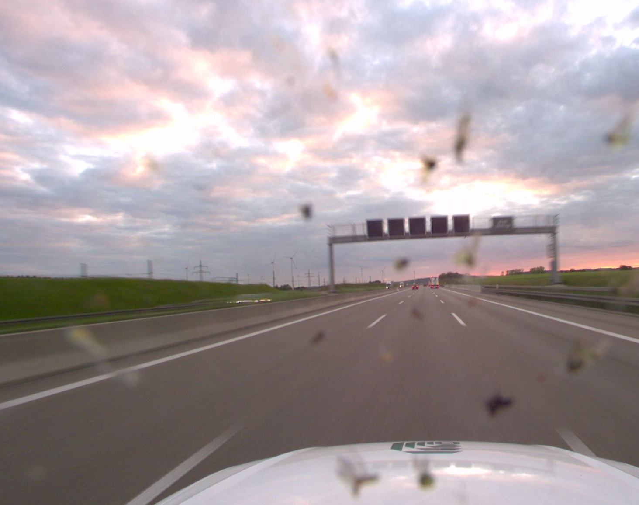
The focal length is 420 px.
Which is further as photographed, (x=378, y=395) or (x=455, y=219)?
(x=455, y=219)

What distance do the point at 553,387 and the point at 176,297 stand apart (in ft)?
178

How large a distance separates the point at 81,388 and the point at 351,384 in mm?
4522

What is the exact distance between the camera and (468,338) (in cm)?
1159

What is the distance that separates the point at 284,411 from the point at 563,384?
409 centimetres

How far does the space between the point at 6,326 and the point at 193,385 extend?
2751 cm

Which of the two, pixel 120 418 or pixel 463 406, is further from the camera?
pixel 120 418

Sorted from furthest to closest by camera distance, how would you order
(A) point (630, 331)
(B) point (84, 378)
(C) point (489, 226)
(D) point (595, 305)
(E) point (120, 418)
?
(C) point (489, 226) → (D) point (595, 305) → (A) point (630, 331) → (B) point (84, 378) → (E) point (120, 418)

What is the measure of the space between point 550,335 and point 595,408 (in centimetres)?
770

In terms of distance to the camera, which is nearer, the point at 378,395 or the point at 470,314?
the point at 378,395

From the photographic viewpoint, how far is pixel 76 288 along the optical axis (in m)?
45.3

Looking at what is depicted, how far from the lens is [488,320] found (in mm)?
17324

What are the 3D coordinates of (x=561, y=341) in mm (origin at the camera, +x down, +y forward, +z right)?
(2293, 9933, 6353)

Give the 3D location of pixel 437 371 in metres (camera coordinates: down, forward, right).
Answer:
(2.14, 7.41, 2.18)

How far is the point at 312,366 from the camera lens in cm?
866

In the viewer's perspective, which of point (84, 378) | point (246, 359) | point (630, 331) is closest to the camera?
point (84, 378)

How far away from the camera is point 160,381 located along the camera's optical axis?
820 cm

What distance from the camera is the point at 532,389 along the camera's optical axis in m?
5.57

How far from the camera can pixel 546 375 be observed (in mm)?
6446

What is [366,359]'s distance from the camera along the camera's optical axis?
9094 mm

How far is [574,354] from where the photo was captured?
800 centimetres

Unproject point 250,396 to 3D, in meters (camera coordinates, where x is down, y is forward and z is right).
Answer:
(2.10, 6.51, -0.95)

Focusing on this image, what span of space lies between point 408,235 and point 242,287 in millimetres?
47482
